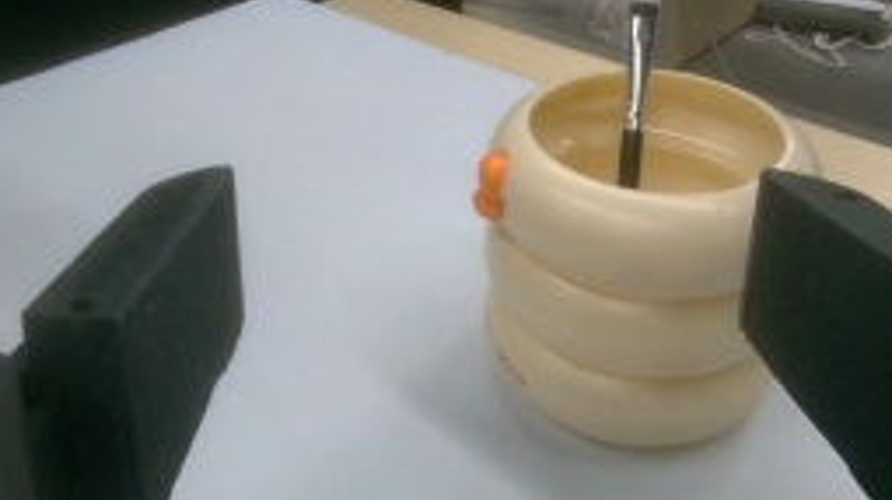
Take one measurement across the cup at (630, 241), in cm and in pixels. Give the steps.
Real span ≈ 12.8 cm
Edges: (582, 436), (672, 73)
Apparent span = √((672 − 582)² + (436 − 73)²) = 374 px
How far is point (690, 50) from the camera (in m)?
2.033
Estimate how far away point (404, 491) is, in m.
0.247
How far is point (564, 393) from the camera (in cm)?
24.7
